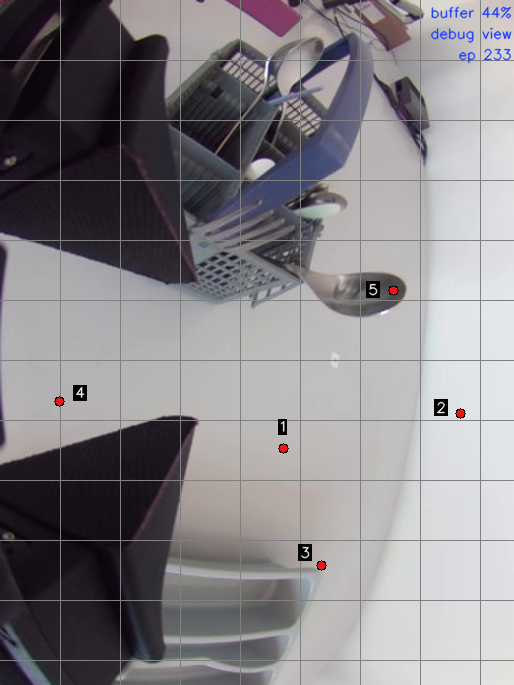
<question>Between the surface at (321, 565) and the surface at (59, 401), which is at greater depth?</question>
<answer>The surface at (321, 565) is farther.</answer>
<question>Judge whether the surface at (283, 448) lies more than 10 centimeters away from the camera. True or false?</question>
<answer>true</answer>
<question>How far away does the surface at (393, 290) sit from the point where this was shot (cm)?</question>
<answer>Its depth is about 18.0 centimeters.</answer>
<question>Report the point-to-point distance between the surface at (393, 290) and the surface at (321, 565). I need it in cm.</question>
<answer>40.6 centimeters</answer>
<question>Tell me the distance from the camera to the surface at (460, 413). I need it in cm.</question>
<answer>Looks like 50.1 centimeters.</answer>
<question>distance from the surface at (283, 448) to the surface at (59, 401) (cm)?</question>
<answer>Around 24.4 centimeters, point to point.</answer>
